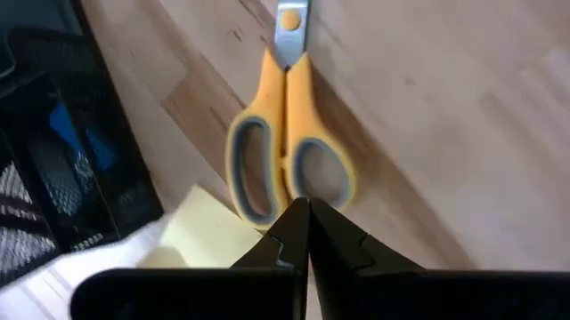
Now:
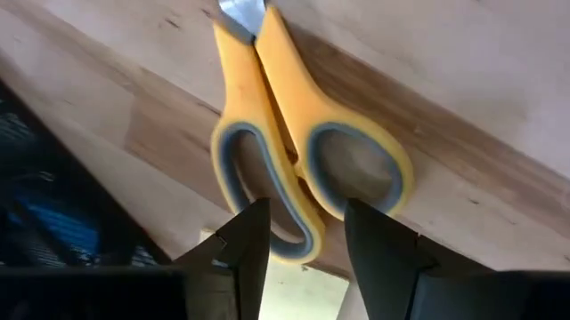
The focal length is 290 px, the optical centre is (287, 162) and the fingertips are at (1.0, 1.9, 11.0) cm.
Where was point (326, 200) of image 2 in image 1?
[296, 190]
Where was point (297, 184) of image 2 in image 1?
[279, 172]
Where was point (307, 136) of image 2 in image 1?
[299, 142]
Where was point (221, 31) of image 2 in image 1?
[268, 55]
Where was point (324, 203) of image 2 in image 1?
[294, 191]
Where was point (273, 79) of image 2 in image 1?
[291, 99]
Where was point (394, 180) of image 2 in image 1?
[343, 192]
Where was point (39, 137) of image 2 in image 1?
[97, 72]
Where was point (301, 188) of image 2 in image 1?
[281, 176]
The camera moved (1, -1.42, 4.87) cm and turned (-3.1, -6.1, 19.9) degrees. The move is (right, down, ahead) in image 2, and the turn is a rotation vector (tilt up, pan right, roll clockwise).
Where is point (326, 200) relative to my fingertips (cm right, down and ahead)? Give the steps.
Match in image 1: (296, 190)
Lens distortion: small
Without the rotation = (296, 190) rotated by (3.1, 6.1, -19.9) degrees = (333, 165)
Disparity in y = 165 - 200 = -35 px
Pixels from centre = 165 - 162 = 3 px
Depth = (focal length · move down - pixels from centre · move ahead) / disparity = (290 · (-1.42) - 3 · 4.87) / (-35) = (-411.8 - 14.61) / (-35) = -426.41 / (-35) = 12.2 cm
Right of the camera = (x - centre x) · depth / focal length = (326 - 287) · 12.2 / 290 = 1.6 cm
Down from the camera = (y - centre y) · depth / focal length = (200 - 162) · 12.2 / 290 = 1.6 cm
Offset = (right, down, depth) - fingertips = (1.6, 1.6, 12.2) - (1.0, 1.9, 11.0) = (0.6, -0.3, 1.2) cm
Between the fingers? maybe
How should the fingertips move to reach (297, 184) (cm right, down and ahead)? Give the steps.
Match in image 1: (279, 172)
Lens distortion: small
Without the rotation = (279, 172) rotated by (3.1, 6.1, -19.9) degrees = (311, 153)
Disparity in y = 153 - 184 = -31 px
Pixels from centre = 153 - 162 = -9 px
Depth = (focal length · move down - pixels from centre · move ahead) / disparity = (290 · (-1.42) - (-9) · 4.87) / (-31) = (-411.8 - (-43.83)) / (-31) = -367.97 / (-31) = 11.9 cm
Right of the camera = (x - centre x) · depth / focal length = (297 - 287) · 11.9 / 290 = 0.4 cm
Down from the camera = (y - centre y) · depth / focal length = (184 - 162) · 11.9 / 290 = 0.9 cm
Offset = (right, down, depth) - fingertips = (0.4, 0.9, 11.9) - (1.0, 1.9, 11.0) = (-0.6, -1.0, 0.9) cm
Between the fingers? maybe
